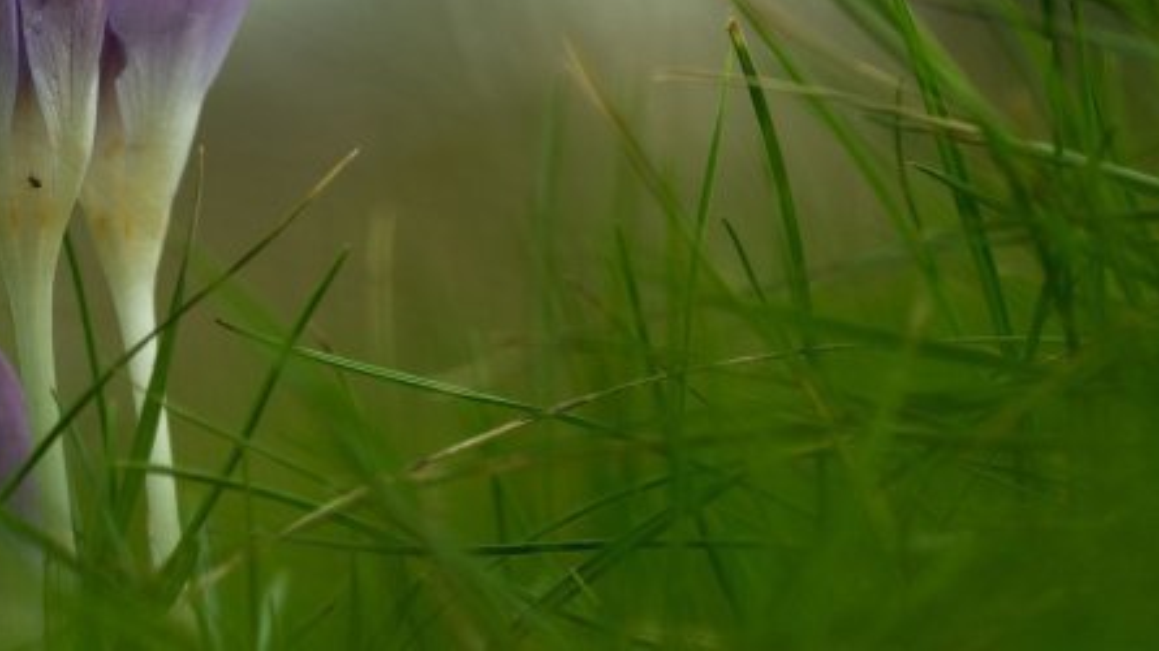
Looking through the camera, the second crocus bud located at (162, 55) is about 342 mm away.
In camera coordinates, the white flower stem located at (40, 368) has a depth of 325 mm.
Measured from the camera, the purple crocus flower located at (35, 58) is 331 mm away.
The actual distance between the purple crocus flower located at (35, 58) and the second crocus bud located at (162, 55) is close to 15 mm.
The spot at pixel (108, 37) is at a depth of 342 mm.
